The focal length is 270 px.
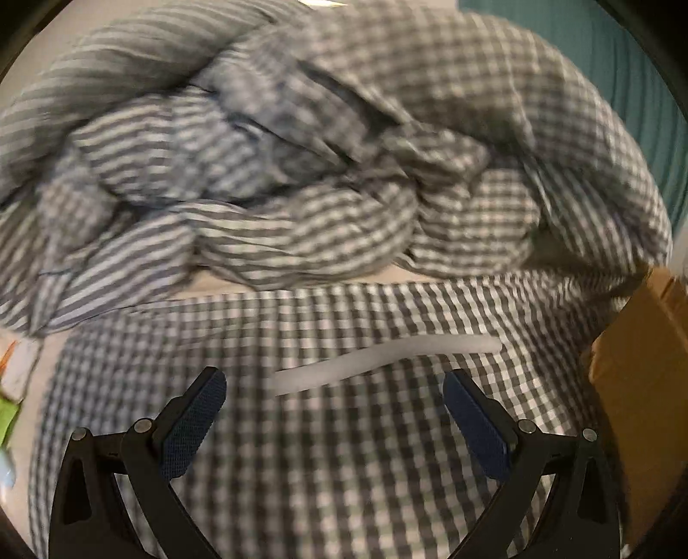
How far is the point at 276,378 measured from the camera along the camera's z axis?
0.703ft

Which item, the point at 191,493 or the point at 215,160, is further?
the point at 215,160

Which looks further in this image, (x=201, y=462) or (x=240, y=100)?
(x=240, y=100)

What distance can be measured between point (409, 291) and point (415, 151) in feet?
0.49

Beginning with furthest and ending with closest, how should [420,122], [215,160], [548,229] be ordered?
[548,229]
[215,160]
[420,122]

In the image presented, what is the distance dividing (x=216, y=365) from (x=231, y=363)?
1.5cm

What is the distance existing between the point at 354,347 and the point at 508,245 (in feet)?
0.75

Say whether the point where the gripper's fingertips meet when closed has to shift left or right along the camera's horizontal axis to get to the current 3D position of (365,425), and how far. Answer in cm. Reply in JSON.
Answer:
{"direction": "right", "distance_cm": 2.5}

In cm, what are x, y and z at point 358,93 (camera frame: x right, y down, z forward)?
(2.0, -16.2, 16.8)

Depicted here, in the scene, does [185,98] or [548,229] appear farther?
[548,229]

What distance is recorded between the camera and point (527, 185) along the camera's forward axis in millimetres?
238

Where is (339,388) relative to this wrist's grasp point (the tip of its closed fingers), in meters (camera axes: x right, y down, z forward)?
(0.005, 0.044, 0.082)

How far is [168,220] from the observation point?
235 millimetres

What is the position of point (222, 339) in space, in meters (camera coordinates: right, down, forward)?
(-0.108, 0.043, 0.239)

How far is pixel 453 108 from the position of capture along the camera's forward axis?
180 mm

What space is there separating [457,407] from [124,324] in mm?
325

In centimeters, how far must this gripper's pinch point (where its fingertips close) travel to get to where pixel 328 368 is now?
9.7

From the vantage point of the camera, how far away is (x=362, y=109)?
7.25 inches

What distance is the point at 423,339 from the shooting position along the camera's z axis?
244 mm

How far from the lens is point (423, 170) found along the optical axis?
232 mm

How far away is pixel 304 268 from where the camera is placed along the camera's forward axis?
0.27 metres

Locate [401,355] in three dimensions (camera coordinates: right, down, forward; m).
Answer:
(0.063, 0.056, 0.236)

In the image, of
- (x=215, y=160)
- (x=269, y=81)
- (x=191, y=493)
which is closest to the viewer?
(x=191, y=493)

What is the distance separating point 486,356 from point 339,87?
0.926 feet

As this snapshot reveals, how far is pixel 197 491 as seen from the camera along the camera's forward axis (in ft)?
0.45

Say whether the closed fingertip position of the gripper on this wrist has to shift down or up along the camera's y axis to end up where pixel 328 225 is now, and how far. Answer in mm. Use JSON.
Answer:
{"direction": "up", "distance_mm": 106}

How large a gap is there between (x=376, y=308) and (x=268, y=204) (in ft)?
0.54
